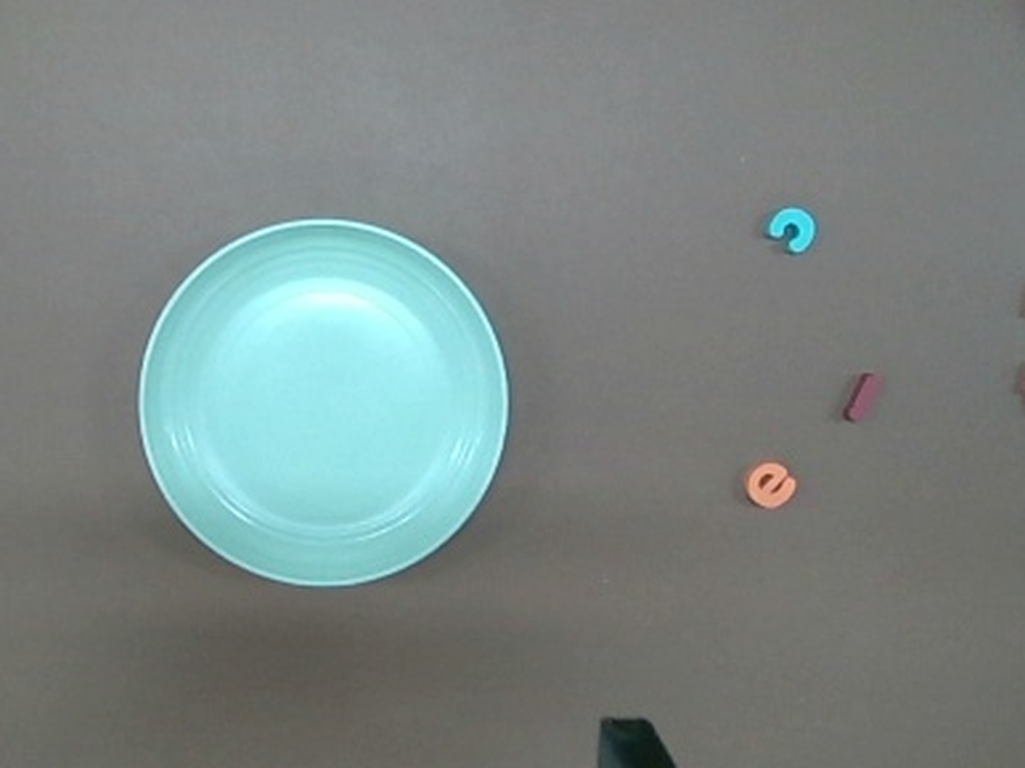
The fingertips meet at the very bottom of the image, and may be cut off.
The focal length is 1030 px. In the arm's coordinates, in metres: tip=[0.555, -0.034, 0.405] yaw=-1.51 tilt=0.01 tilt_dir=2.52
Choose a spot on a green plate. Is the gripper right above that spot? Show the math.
Green plate: pixel (321, 395)
Spot straight below the gripper: (349, 397)
Error right in the image: about -0.015 m
Error up in the image: about 0.002 m
Image right, in the arm's axes = (cos(yaw), sin(yaw)) = (cos(-1.51), sin(-1.51)) = (0.061, -0.998)
Image up, in the arm's axes = (-sin(yaw), cos(yaw)) = (0.998, 0.061)
Move = error right * image right + error up * image up = -0.015 * (0.061, -0.998) + 0.002 * (0.998, 0.061) = (0.001, 0.015) m
Goal = tip + move = (0.555, -0.034) + (0.001, 0.015) = (0.556, -0.019) m
Distance to move = sqrt(0.001^2 + 0.015^2) = 0.015 m
Lined up (within 0.02 m)? 0.015 < 0.02, so yes
